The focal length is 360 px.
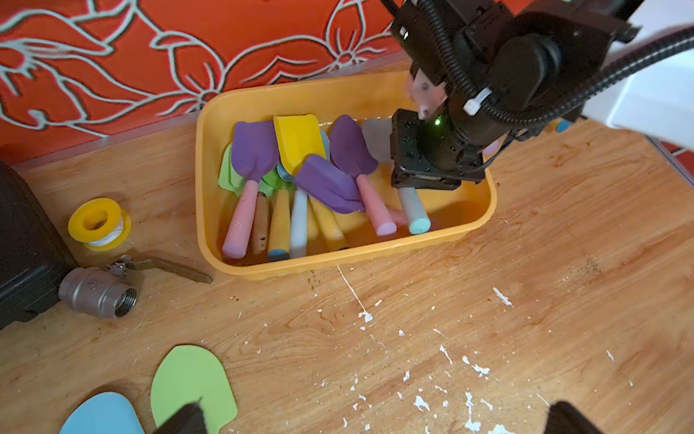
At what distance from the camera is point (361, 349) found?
42.4 centimetres

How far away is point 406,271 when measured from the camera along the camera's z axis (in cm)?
46.6

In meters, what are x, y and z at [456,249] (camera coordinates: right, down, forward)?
(0.149, 0.041, 0.481)

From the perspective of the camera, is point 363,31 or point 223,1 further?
point 363,31

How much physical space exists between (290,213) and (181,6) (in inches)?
11.02

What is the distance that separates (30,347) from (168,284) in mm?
146

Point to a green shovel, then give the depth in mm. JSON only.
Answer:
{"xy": [190, 384], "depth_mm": 403}

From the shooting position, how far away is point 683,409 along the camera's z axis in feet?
1.29

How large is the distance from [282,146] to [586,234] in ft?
1.45

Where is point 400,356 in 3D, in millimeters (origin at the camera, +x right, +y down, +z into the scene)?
(64, 151, 421)

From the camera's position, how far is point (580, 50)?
0.21 metres

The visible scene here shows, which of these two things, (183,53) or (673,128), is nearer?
(673,128)

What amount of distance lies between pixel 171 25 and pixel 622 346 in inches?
26.90

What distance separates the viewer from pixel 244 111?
20.25 inches

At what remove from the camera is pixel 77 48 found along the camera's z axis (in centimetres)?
46.5

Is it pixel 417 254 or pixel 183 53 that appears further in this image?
pixel 183 53

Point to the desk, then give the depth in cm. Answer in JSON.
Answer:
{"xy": [578, 295], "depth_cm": 45.4}

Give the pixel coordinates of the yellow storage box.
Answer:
[342, 263]

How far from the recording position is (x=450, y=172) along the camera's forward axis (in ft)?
1.11

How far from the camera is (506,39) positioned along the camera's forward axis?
23.8 centimetres
